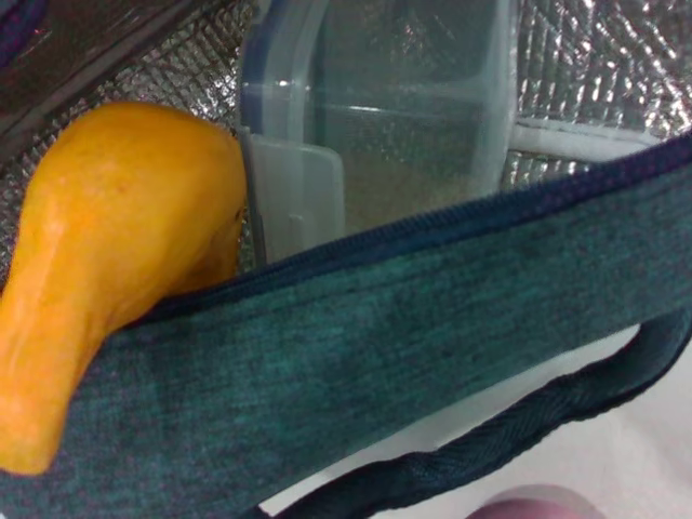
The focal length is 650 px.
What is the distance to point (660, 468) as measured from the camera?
21.5cm

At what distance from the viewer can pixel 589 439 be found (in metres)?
0.221

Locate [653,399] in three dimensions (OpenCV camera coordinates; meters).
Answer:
(0.102, 0.047, 0.224)

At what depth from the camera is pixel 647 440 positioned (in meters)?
0.219

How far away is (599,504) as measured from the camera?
0.213 m

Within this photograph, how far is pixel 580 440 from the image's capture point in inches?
8.73

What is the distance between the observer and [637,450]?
218 millimetres

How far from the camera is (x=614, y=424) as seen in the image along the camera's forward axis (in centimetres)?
22.2

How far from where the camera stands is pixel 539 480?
219mm
